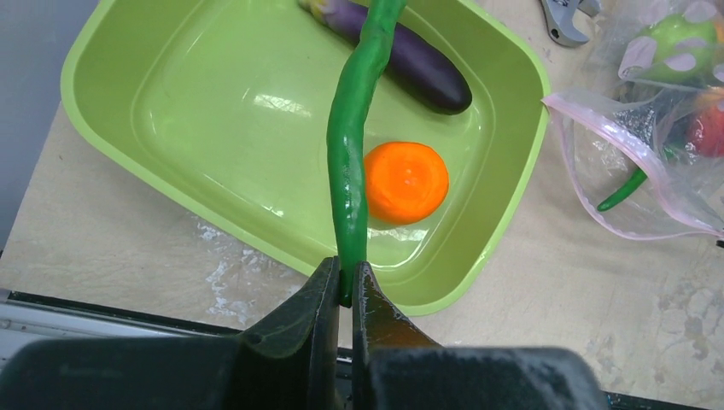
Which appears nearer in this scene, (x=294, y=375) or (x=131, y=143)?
(x=294, y=375)

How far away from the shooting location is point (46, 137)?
33.7cm

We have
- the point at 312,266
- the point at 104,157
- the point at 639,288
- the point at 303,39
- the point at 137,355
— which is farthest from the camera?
the point at 639,288

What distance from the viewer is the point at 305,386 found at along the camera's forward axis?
0.052 m

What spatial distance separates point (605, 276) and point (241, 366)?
0.472m

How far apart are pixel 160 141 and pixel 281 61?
0.139 metres

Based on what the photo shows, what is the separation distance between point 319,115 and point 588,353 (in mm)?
381

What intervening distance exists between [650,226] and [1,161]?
0.647m

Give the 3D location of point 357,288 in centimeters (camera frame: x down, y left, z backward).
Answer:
(2.4, 0.3, -10.9)

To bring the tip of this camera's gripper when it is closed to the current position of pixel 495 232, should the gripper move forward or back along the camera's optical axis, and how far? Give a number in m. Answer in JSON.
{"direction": "forward", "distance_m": 0.157}

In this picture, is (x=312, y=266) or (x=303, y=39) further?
(x=303, y=39)

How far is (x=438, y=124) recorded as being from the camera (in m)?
0.394

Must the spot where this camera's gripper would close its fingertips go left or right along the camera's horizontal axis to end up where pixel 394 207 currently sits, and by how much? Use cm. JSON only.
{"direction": "right", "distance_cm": 3.1}

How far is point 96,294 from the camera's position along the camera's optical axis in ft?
1.032

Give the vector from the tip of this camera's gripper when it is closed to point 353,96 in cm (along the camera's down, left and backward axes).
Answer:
(-7.6, -0.1, -2.6)

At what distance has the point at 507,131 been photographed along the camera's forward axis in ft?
1.219

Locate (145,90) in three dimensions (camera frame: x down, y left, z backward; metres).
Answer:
(-0.106, 0.202, -0.332)

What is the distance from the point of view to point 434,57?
0.356 metres

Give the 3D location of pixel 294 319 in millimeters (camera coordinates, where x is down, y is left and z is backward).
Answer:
(26, 17, -86)

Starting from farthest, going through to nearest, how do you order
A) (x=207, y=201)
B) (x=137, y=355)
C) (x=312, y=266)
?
(x=207, y=201)
(x=312, y=266)
(x=137, y=355)

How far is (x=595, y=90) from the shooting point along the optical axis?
44.3cm

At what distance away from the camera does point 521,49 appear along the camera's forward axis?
1.101ft

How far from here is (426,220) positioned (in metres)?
0.376

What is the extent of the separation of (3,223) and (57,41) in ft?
0.571

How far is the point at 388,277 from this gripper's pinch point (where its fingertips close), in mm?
215

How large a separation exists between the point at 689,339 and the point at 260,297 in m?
0.481

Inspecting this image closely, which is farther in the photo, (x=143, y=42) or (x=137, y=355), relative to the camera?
(x=143, y=42)
